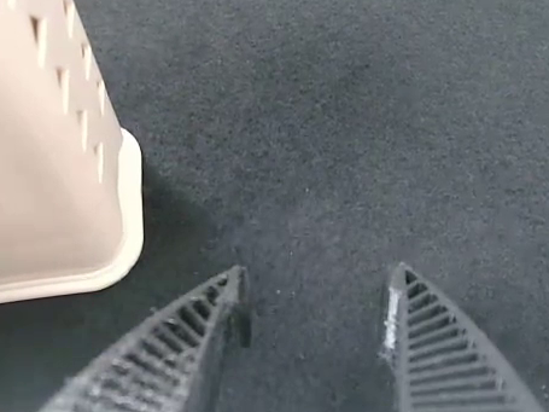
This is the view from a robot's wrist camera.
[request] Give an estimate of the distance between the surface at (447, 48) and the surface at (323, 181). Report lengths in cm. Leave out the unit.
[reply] 8.4
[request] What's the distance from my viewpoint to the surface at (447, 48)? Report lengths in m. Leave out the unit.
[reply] 0.227
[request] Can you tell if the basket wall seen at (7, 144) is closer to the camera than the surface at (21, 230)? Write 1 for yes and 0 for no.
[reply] 1
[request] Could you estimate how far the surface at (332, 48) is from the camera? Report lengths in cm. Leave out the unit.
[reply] 22.8
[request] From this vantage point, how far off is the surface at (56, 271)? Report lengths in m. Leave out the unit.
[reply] 0.171
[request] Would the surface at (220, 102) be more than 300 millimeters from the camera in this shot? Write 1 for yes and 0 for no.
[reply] 0
